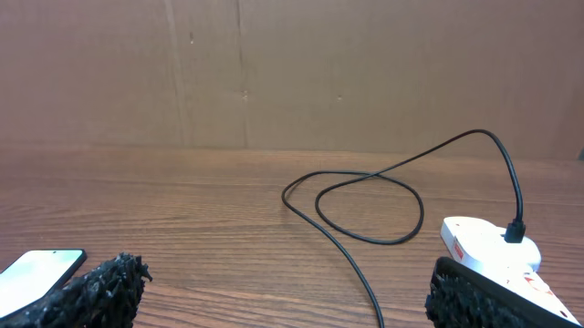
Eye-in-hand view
Operator: If we only count the gripper's forward direction, how far is the phone at [39, 272] from the fingertips? No need to be exact.
Robot: The phone at [39, 272] is 17 centimeters ahead.
Operator: If I wanted my jaws lined up with the phone at [39, 272], how far would I slide sideways? No need to be exact.
Robot: Roughly 28 centimeters left for the phone at [39, 272].
Operator: Measure how far the phone at [39, 272] sits above or below the gripper's centerline in the wrist view. No need to be exact.
Robot: Jog 17 centimeters down.
